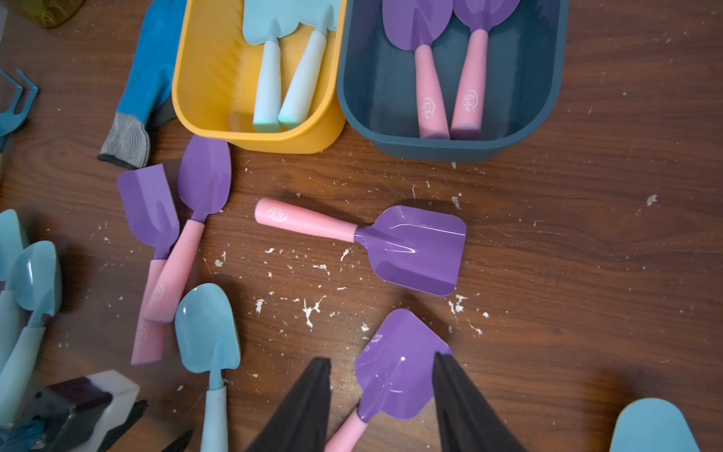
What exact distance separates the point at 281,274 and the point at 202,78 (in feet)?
0.694

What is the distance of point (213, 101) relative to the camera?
279mm

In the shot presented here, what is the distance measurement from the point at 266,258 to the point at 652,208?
0.369m

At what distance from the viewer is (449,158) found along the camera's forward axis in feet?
0.732

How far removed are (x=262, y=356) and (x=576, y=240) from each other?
0.324m

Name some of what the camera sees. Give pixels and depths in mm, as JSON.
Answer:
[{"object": "purple shovel", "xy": [394, 377], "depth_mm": 235}]

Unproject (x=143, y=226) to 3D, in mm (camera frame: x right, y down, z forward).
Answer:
(-277, 0, 308)

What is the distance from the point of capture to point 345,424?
239 mm

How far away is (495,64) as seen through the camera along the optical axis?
0.255 m

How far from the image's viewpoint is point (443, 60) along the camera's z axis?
0.266 m

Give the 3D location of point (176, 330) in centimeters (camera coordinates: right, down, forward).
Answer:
(-22.6, 11.2, 29.4)

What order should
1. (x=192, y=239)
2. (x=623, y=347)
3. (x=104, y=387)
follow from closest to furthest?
(x=104, y=387)
(x=623, y=347)
(x=192, y=239)

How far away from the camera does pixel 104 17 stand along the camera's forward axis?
400 millimetres

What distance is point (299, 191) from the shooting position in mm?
286

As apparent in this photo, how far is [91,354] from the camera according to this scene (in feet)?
1.022

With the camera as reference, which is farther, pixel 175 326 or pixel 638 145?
pixel 175 326

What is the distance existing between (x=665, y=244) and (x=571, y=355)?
0.118 metres

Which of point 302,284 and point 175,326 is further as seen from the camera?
point 175,326
